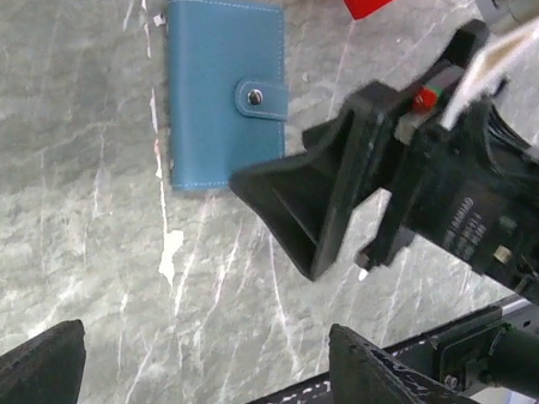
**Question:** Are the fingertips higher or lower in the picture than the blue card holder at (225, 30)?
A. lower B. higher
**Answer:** A

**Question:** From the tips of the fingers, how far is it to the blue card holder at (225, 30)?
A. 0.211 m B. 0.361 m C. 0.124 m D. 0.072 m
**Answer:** A

